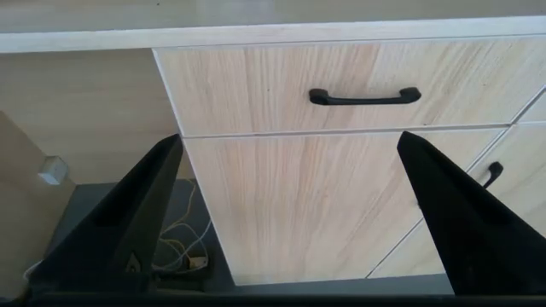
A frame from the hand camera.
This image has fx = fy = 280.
Operator: Compute the norm of the vector from the drawer fronts seen at column 341, row 128 to the spot at column 120, row 90. Tell me briefly.
Robot: Approximately 753 mm.
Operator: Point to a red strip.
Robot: This photo doesn't show any red strip.
Operator: Determine the distance from the spot at column 284, row 145 to the spot at column 78, row 77. Tell me briefly.
Robot: They're about 743 mm apart.
